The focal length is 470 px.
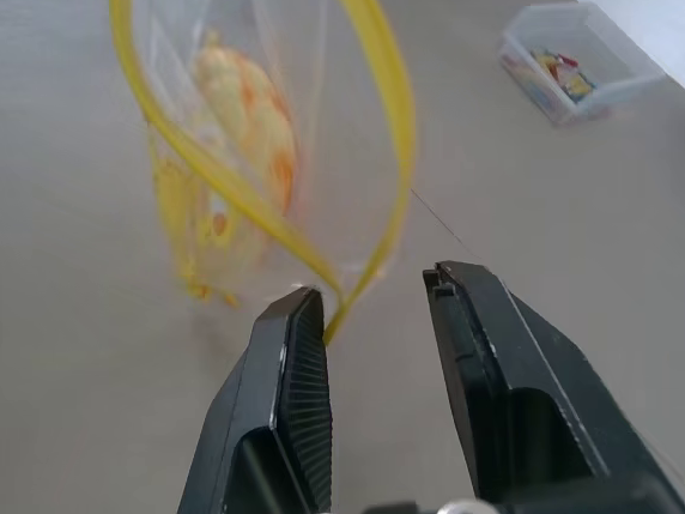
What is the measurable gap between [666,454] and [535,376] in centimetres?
26.0

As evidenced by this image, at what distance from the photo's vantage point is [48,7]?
0.273m

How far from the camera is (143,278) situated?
208 mm

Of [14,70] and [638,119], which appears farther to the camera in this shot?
[638,119]

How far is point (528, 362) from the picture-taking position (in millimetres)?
64

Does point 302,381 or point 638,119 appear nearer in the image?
point 302,381

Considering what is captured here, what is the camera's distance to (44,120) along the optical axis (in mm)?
234

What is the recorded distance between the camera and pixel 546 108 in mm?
406

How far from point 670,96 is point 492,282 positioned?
0.573m

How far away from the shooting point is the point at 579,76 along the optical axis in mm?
445

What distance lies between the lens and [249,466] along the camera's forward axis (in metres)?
0.063

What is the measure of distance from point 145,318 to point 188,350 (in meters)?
0.023

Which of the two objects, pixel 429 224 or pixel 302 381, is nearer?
pixel 302 381

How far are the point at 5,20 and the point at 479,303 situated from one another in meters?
0.315

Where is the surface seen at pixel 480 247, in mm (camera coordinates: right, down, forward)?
(85, -6, 288)

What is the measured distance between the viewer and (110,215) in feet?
0.717

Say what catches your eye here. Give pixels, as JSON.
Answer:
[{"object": "orange snack", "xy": [249, 104]}]

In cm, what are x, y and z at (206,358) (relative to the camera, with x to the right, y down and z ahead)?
(-5.7, 4.3, 19.9)
